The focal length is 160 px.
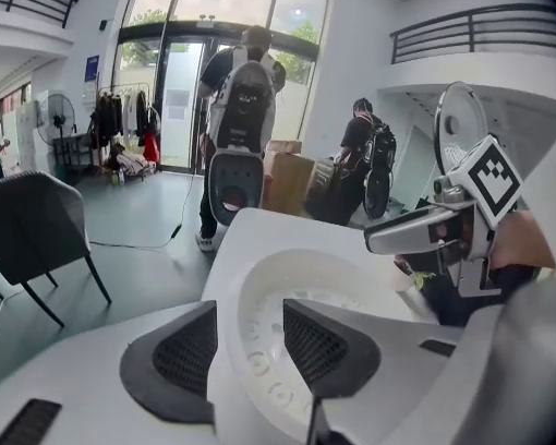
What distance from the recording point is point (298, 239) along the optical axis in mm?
352

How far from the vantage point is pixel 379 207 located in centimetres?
149.1

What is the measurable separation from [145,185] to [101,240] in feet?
4.165

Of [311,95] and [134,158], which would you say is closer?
[134,158]

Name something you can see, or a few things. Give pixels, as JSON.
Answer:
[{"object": "dark chair", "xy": [32, 230]}, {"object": "tray", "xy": [363, 278]}]

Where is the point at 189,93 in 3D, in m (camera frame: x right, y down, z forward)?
(-1.338, -2.104, 1.963)

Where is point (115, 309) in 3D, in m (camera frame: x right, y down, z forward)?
(-0.873, 0.500, 0.573)

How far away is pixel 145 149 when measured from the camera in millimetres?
1834

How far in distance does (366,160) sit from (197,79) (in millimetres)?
2687

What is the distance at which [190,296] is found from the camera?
0.840 metres

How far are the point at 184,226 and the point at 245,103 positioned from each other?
46.58 inches

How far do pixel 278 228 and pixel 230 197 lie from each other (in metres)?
0.664

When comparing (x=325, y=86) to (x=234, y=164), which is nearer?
(x=234, y=164)

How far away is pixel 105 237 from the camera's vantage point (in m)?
0.928

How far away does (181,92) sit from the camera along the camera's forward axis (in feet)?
6.297

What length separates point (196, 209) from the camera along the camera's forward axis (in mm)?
1663

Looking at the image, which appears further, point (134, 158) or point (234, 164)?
point (134, 158)

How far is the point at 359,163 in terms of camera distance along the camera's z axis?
1.481 metres
